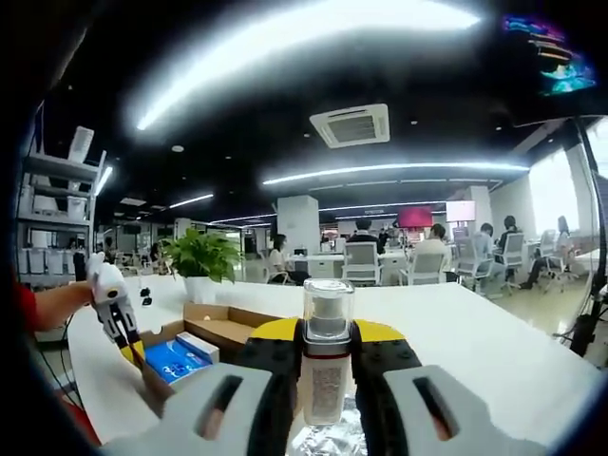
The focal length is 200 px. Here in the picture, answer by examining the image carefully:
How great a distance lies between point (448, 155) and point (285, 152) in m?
3.03

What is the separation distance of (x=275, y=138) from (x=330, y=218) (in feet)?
9.57

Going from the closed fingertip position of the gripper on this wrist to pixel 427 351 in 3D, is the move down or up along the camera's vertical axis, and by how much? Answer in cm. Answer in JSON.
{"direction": "down", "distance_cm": 20.9}

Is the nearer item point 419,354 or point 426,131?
point 419,354

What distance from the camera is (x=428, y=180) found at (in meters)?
4.49

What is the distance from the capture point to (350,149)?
122.07 inches

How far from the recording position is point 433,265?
2230 millimetres

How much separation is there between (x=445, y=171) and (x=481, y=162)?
3.257ft

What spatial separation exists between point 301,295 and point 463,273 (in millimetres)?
2716

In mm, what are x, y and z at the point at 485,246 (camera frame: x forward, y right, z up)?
(2158, 2398, -213)

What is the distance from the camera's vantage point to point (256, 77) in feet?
4.98

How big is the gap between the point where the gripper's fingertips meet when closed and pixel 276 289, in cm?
106.2

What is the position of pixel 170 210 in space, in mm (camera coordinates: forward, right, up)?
(4774, -4522, 647)

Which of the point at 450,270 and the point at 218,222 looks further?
the point at 218,222

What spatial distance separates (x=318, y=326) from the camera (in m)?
0.09

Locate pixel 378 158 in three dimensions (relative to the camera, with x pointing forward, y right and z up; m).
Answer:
(3.365, 1.061, 1.341)

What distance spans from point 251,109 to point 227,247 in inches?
79.80

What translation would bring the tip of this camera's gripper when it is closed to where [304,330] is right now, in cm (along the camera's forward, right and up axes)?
(-3.1, -2.0, 0.3)

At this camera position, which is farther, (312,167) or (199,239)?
(312,167)

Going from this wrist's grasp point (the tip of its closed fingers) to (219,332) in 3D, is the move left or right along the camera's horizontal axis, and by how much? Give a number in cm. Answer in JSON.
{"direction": "left", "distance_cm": 20.1}

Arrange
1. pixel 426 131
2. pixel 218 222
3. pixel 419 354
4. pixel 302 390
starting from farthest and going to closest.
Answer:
pixel 218 222
pixel 426 131
pixel 419 354
pixel 302 390

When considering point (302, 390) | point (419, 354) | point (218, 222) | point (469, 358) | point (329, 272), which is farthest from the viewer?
point (218, 222)

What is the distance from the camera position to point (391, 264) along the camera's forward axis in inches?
114.20

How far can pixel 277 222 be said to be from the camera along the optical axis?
536.4cm

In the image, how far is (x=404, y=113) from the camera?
6.973 ft

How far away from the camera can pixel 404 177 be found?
14.667 ft

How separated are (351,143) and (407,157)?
120.4 cm
